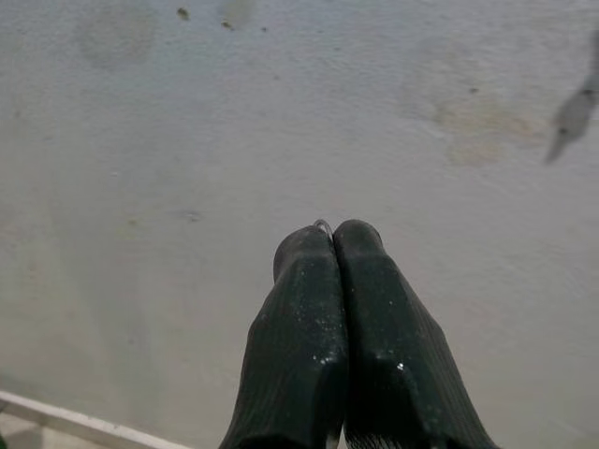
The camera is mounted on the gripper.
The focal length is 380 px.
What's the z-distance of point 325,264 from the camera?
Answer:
74 mm
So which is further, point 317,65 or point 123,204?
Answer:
Point 123,204
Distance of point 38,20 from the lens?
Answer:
299 mm
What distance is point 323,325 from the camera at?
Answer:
61 mm
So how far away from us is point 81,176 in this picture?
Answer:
384 mm
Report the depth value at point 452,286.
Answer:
345 mm
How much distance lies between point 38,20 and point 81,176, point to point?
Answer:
142 mm
